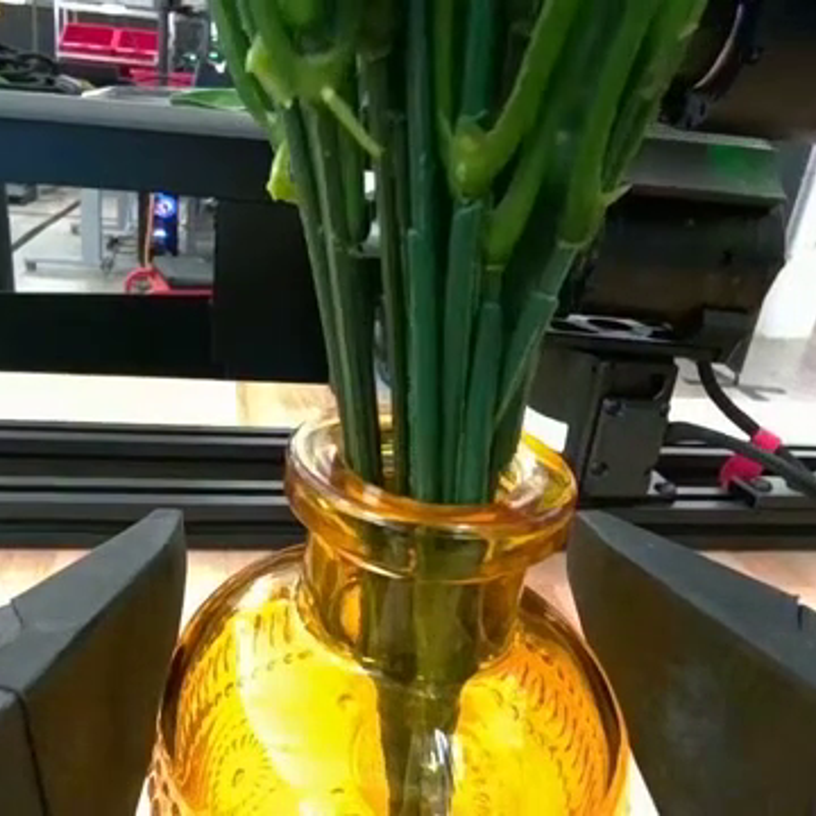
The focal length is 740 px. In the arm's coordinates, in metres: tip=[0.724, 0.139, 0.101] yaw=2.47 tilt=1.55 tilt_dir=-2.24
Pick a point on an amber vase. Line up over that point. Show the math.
Amber vase: pixel (388, 660)
Where the gripper would land: below the picture
Error right in the picture ≈ -0.001 m
Error up in the picture ≈ -0.029 m (measured in the arm's xy plane; from this camera angle, the point appears above the landing spot)
Picture right, in the arm's axes = (cos(yaw), sin(yaw)) = (cos(2.47), sin(2.47)) = (-0.783, 0.622)
Picture up, in the arm's axes = (-sin(yaw), cos(yaw)) = (-0.622, -0.783)
Move = error right × picture right + error up × picture up = -0.001 × (-0.783, 0.622) + (-0.029) × (-0.622, -0.783) = (0.019, 0.022) m
Target = tip + move = (0.724, 0.139) + (0.019, 0.022) = (0.743, 0.161) m
Distance to move = √(0.019² + 0.022²) = 0.029 m
Lined up before the move (within 0.02 m)? 0.029 ≥ 0.02, so no
